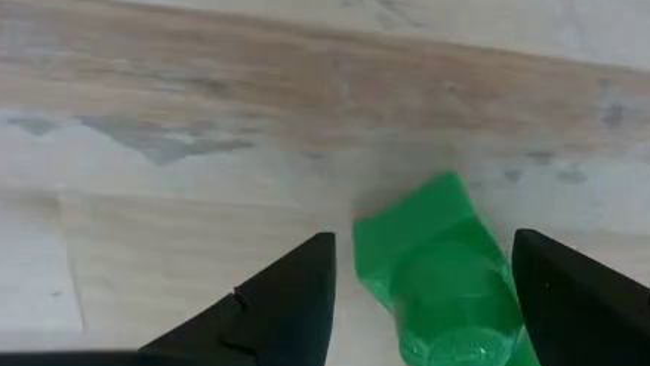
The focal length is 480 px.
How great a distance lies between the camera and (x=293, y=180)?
11.9 centimetres

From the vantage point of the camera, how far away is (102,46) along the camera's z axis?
0.337 ft

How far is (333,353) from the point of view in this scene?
0.15 metres

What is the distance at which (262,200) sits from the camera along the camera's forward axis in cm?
12.3

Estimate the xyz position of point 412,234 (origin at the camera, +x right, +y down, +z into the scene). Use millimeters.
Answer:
(21, 12, 112)

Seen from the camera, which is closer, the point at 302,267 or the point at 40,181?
the point at 302,267

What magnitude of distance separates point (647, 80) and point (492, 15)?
0.04 m

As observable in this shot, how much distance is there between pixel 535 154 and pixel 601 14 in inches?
1.41

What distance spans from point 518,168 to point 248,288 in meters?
0.07

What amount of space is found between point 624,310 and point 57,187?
0.12m

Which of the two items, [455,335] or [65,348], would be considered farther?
[65,348]

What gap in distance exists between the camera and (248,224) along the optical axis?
0.13 meters

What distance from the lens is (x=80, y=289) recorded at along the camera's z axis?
0.14 metres

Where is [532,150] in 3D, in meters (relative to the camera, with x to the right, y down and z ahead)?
(0.052, -0.008, 0.115)

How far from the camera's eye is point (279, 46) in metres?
0.10

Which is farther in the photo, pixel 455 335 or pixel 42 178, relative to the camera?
pixel 42 178

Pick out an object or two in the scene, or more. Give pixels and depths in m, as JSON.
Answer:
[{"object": "green brick", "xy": [447, 298], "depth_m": 0.096}]

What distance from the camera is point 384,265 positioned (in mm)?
111
